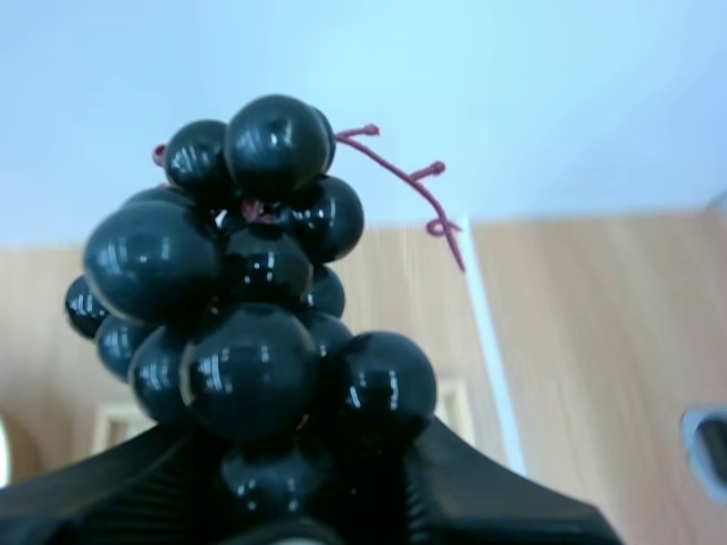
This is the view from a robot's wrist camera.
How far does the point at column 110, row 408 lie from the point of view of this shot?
It's about 0.329 m away.
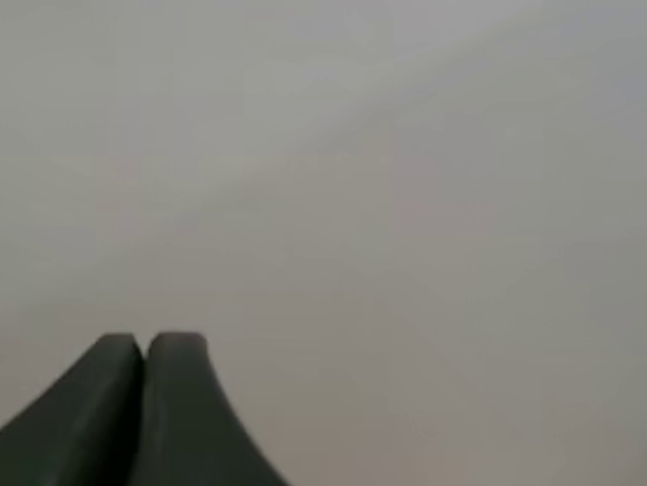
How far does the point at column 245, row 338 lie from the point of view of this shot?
It's about 0.470 m away.
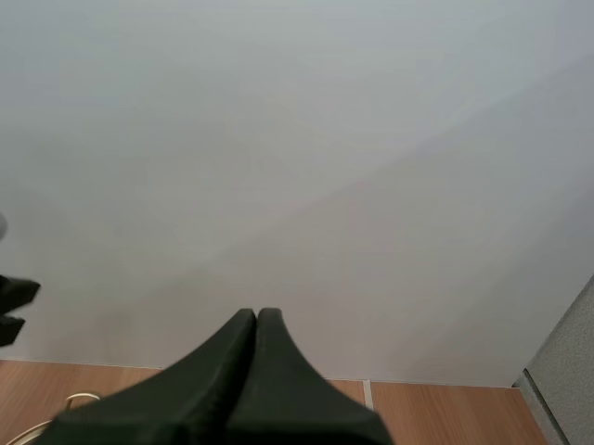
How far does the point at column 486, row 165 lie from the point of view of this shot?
It's about 0.378 m away.
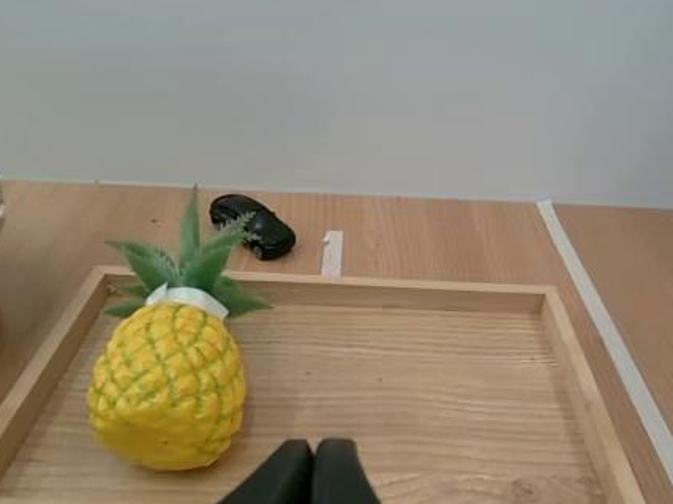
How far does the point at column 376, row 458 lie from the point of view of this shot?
It's about 0.257 m away.
